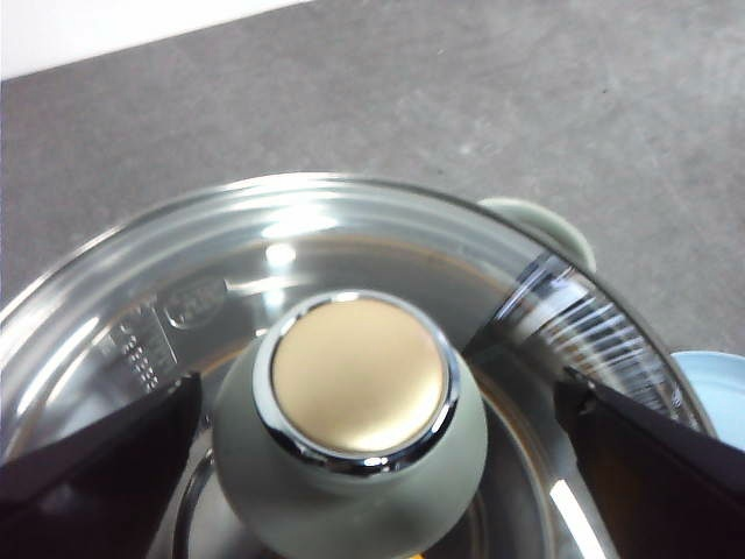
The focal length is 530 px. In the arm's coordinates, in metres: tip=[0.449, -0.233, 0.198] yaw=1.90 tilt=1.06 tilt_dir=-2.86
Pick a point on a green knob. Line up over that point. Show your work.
Green knob: pixel (357, 384)
Spot straight below the gripper: (380, 386)
Error right in the picture ≈ -0.006 m
Error up in the picture ≈ -0.005 m
Picture right, in the arm's axes = (cos(yaw), sin(yaw)) = (cos(1.90), sin(1.90)) = (-0.323, 0.946)
Picture up, in the arm's axes = (-sin(yaw), cos(yaw)) = (-0.946, -0.323)
Move = error right * picture right + error up * picture up = -0.006 * (-0.323, 0.946) + (-0.005) * (-0.946, -0.323) = (0.007, -0.004) m
Goal = tip + move = (0.449, -0.233) + (0.007, -0.004) = (0.456, -0.237) m
Distance to move = sqrt(0.007^2 + (-0.004)^2) = 0.008 m
Lined up before the move (within 0.02 m)? 0.008 < 0.02, so yes
